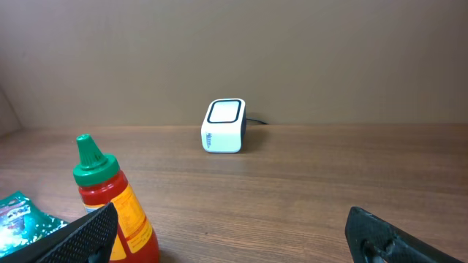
Operator: With the camera at the origin and axes x right, y down, z forward, what are the coordinates of the white cube scanner in mm?
Robot: (-15, -16, 515)
Operator: In mm, what are the coordinates of the bottle in a camera-aligned frame (x right, y down, z forward) whose origin is the gripper's fingertip point?
Robot: (-118, 18, 124)
Operator: where's the green packet relative to the fingertips? xyz in mm, axes x right, y down, z forward
Robot: (-308, 106, 259)
